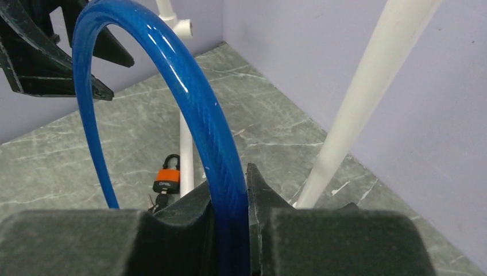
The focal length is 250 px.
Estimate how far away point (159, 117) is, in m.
0.574
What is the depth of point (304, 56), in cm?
50.8
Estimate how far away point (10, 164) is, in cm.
50.6
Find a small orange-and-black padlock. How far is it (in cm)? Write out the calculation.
Location: (166, 183)
Endpoints: (158, 173), (179, 174)
Size in the image = sqrt((179 - 158)^2 + (174 - 173)^2) = 21 px
Real size: about 4.1 cm
Depth = focal length * real size / size in the image = 250 * 4.1 / 21 = 48.8 cm
